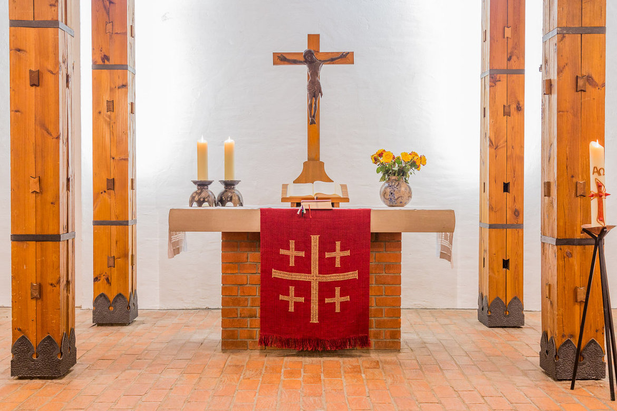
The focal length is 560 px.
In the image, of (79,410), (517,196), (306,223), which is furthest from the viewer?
(517,196)

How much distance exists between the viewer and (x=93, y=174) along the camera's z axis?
4.62 m

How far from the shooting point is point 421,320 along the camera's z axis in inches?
190

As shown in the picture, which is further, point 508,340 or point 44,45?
point 508,340

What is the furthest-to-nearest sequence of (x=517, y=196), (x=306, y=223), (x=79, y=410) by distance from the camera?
(x=517, y=196) → (x=306, y=223) → (x=79, y=410)

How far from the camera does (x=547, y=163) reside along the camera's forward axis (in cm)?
329

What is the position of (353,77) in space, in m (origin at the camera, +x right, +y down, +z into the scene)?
(0.43, -1.22, 5.31)

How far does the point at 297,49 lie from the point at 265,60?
12.6 inches

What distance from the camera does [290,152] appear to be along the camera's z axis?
5.31 meters

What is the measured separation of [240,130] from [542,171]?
288cm

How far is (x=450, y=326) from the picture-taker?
457 cm

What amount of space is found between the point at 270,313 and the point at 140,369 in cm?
87

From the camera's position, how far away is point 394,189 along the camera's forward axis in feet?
12.8

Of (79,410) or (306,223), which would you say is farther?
(306,223)

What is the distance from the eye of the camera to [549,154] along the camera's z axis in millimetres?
3264

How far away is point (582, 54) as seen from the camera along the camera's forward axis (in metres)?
3.17

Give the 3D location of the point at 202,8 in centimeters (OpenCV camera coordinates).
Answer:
(-101, -187, 529)

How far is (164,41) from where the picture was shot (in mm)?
5301

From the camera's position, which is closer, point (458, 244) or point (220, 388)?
point (220, 388)

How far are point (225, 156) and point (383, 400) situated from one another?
2025 mm

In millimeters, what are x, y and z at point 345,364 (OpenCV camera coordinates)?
(235, 1007, 3520)

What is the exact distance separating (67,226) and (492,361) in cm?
279

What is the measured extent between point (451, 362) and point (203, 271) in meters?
2.65
